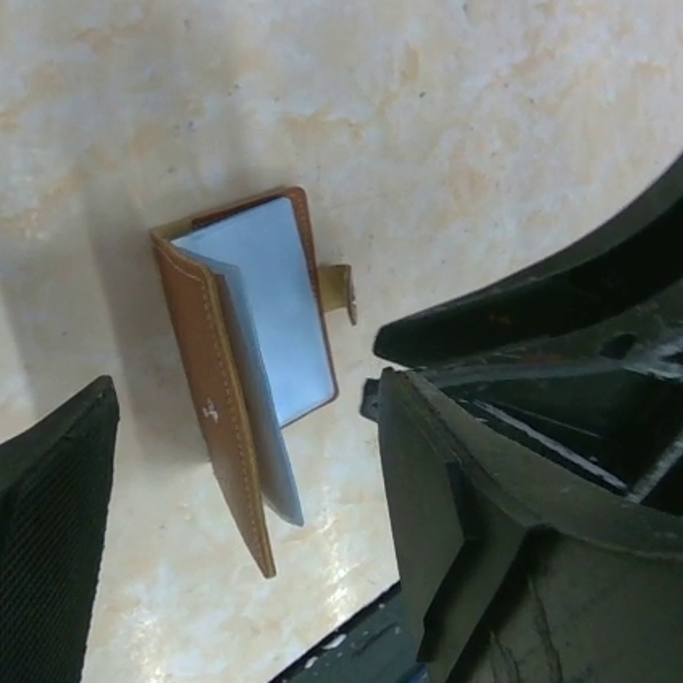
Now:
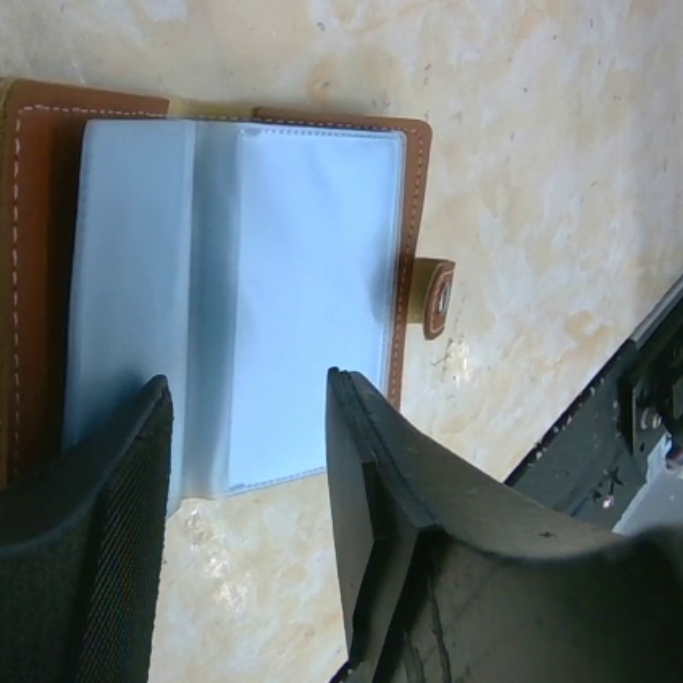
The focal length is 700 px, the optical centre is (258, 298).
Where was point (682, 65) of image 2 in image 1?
hidden
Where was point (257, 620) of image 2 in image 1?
[218, 602]
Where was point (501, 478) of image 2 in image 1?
hidden
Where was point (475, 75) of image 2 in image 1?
[405, 246]
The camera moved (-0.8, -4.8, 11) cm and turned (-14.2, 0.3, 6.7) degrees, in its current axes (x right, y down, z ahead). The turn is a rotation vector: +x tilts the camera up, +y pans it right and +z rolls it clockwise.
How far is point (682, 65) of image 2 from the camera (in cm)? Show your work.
In image 1: hidden, so can't triangulate
Depth by eye ≈ 35.4 cm
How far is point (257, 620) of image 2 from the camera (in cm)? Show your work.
In image 1: (218, 602)
Lens distortion: small
With the camera's turn undone = (218, 602) rotated by (14.2, -0.3, -6.7) degrees = (241, 415)
Disparity in y = 415 - 620 = -205 px
Pixels from centre = 415 - 298 = 117 px
Depth = (focal length * move down - pixels from centre * move ahead) / disparity = (700 * (-4.8) - 117 * 11) / (-205) = (-3360 - 1287) / (-205) = -4647 / (-205) = 22.7 cm
